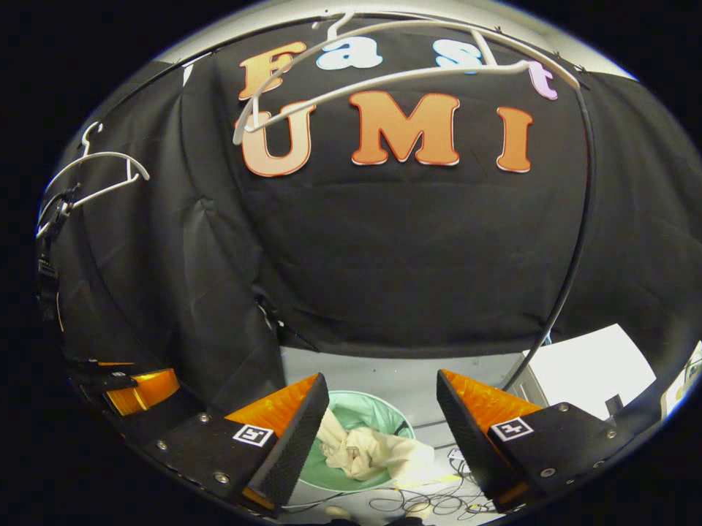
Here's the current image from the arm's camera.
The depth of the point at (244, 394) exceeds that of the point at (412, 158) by 156 millimetres.
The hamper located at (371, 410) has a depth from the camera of 551 millimetres.
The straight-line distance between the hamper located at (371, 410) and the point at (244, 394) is 677 millimetres.
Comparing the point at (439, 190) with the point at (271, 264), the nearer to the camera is the point at (439, 190).
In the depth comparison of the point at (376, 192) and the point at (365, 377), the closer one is the point at (376, 192).
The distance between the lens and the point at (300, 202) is 832 millimetres.
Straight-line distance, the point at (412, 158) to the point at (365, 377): 1169 millimetres.
